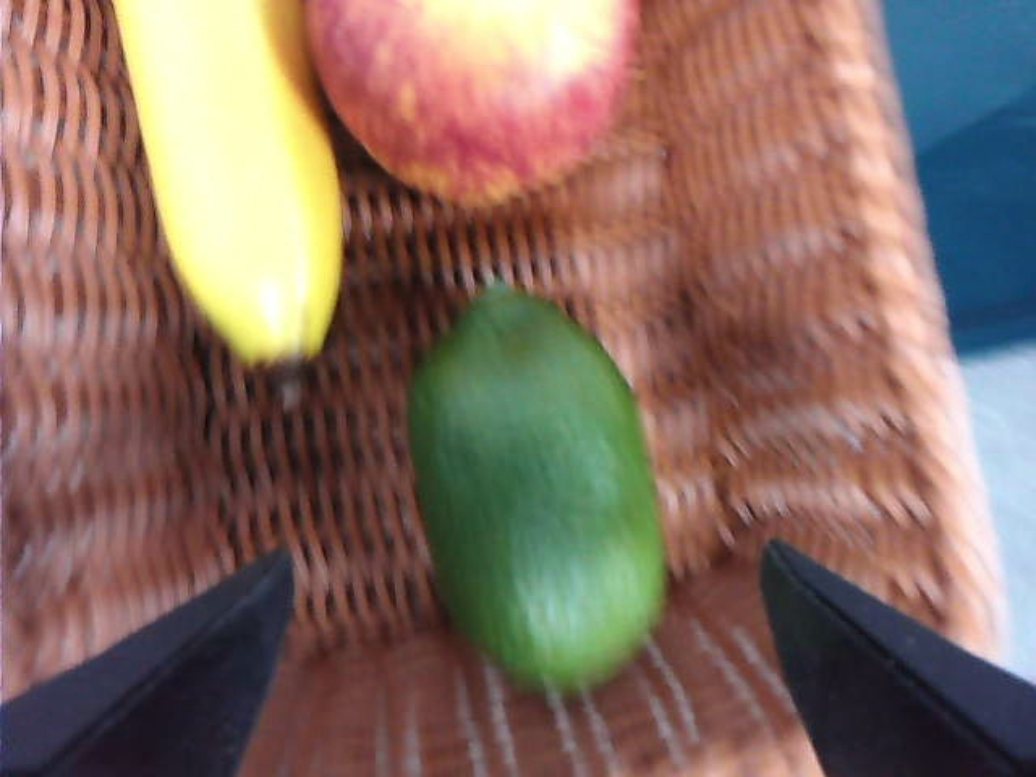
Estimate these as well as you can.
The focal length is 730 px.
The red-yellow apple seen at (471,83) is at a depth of 14 cm.
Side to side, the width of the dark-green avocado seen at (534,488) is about 5 cm.
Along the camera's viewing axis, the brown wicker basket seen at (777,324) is 18 cm out.
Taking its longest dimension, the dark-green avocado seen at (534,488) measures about 9 cm.
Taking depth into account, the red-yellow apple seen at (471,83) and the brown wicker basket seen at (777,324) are 9 cm apart.
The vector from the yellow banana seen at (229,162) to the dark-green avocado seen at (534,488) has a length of 9 cm.
